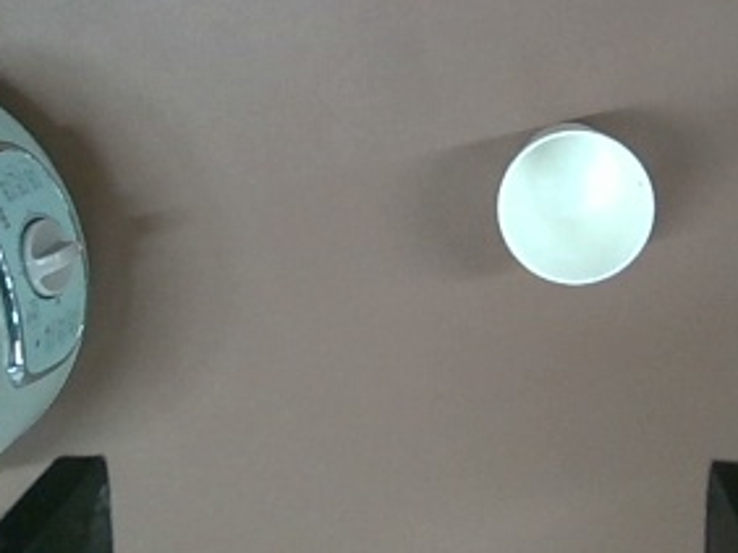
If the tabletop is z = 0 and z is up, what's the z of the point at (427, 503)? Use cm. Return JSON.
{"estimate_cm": 0.0}
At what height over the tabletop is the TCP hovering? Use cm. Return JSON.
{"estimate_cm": 41.6}
